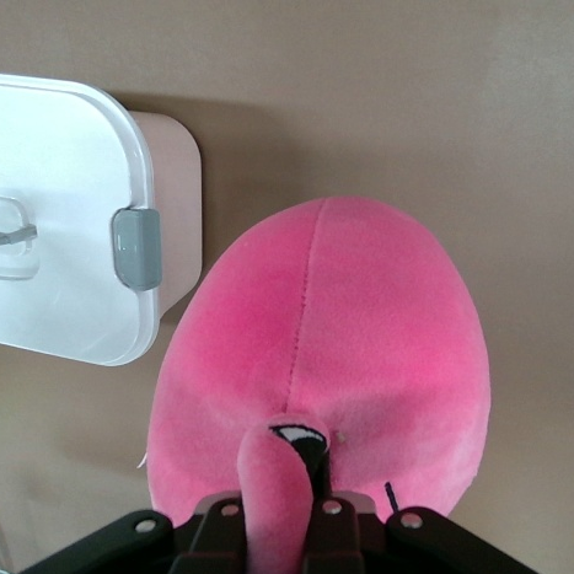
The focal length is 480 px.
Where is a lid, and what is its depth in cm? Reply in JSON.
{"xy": [46, 154], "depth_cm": 36.0}
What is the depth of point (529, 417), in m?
0.498
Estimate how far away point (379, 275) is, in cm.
17.2
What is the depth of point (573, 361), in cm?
46.7
